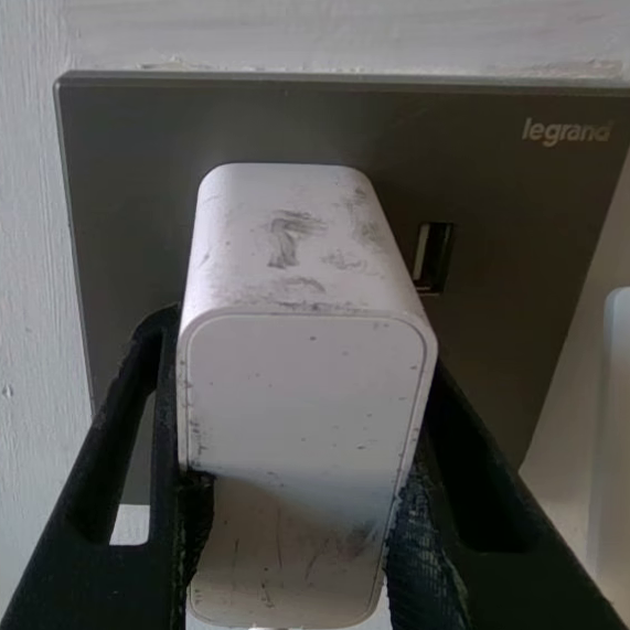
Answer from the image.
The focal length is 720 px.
### Would light from a torch held at the white adapter have to travel left or right across the picture to reach the dark grey wall socket?
right

### If the white adapter drifted to the left in the image, would it gain clearance from the dark grey wall socket?
yes

